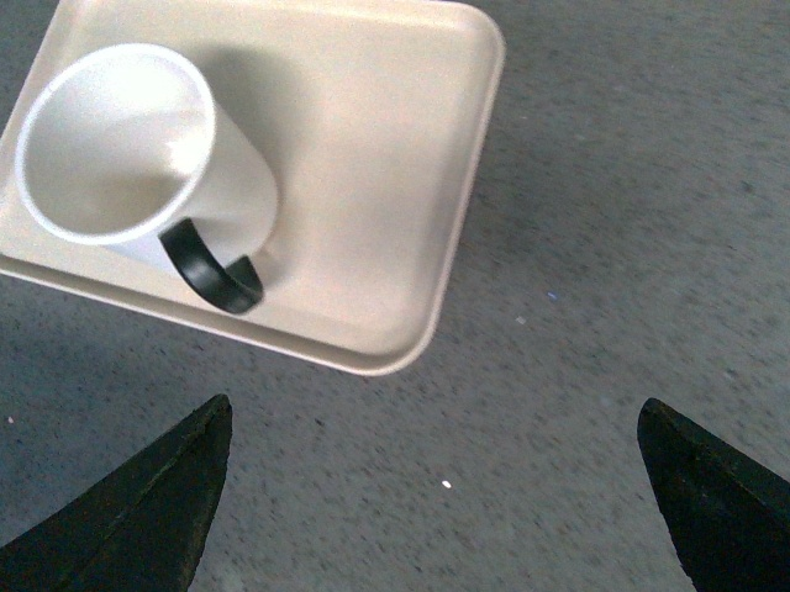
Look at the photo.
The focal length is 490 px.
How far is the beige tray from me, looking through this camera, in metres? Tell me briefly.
The beige tray sits 0.253 metres from the camera.
